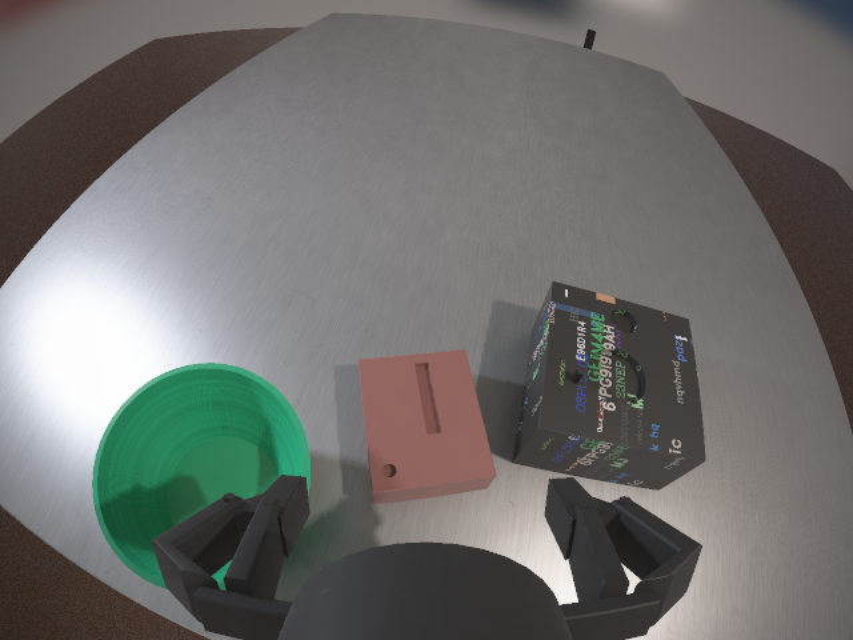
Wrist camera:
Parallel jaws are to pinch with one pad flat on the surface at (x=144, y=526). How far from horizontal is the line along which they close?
Approximately 29°.
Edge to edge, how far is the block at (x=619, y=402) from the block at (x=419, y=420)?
Approximately 2.2cm.
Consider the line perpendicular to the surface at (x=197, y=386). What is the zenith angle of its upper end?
Approximately 68°.
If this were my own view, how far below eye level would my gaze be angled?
Approximately 52°.
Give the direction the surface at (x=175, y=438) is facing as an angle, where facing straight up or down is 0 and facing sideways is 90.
Approximately 59°.
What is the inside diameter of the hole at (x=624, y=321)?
Approximately 2.3cm.
